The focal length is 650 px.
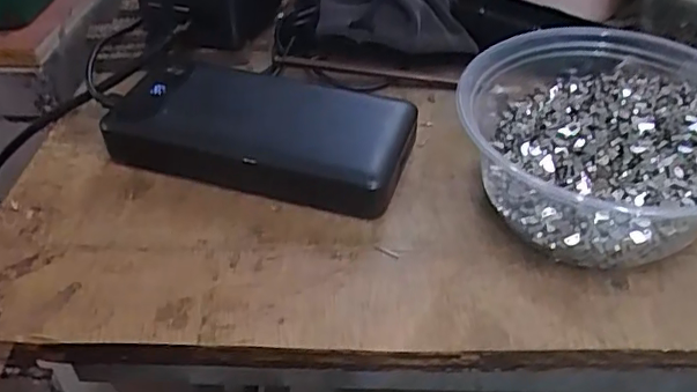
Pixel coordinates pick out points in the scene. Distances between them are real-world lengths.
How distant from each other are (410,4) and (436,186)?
0.391 ft

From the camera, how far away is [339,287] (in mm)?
284

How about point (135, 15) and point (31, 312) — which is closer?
point (31, 312)

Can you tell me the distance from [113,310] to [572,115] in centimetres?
23.0

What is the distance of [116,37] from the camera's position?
431 millimetres

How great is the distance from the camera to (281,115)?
1.138 feet

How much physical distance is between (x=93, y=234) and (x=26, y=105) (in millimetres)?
299

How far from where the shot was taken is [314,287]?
282mm

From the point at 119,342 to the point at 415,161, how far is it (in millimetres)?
172

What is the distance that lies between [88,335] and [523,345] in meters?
0.176

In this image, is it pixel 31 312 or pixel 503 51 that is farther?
pixel 503 51

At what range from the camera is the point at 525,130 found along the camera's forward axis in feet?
1.047

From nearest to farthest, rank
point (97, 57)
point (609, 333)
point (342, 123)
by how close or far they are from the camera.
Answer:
point (609, 333) < point (342, 123) < point (97, 57)

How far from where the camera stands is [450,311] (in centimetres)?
27.4

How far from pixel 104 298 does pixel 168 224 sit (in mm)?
49

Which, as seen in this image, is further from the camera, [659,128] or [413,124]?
[413,124]

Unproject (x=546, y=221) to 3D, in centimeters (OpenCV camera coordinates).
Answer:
(8.6, 1.1, 28.2)

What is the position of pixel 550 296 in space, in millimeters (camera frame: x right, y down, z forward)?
(87, 43, 279)

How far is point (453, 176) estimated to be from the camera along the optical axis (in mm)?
344

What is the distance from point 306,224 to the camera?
0.314m

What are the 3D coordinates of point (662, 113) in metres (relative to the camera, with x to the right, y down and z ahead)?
(0.146, -0.038, 0.302)

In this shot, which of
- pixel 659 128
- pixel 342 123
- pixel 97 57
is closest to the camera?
pixel 659 128

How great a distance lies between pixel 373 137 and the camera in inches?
12.82
